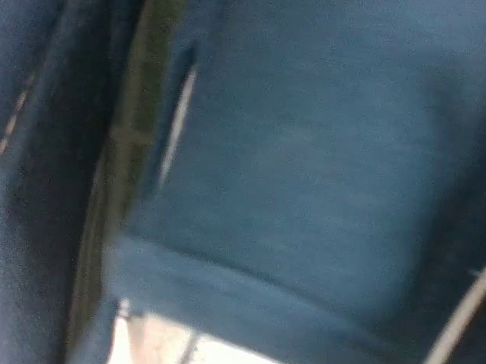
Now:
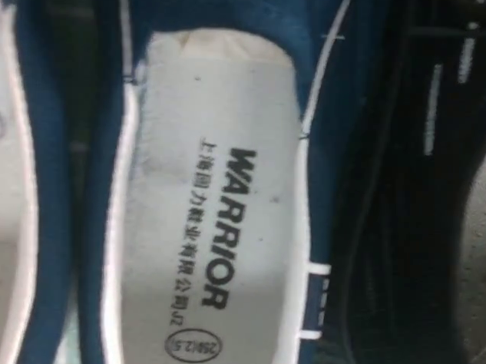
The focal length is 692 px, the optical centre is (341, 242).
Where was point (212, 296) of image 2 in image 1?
out of view
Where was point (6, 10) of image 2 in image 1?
out of view
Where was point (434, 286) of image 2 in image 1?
out of view
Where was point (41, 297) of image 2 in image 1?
out of view
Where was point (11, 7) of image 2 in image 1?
out of view
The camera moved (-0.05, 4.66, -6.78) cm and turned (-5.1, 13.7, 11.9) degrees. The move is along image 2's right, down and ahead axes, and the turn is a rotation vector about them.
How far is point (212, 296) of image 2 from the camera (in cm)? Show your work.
Same point in image 1: out of view, so can't triangulate
Depth by eye: about 22.3 cm
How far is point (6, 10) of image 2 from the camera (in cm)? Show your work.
Same point in image 1: out of view, so can't triangulate
Depth by eye: about 14.7 cm
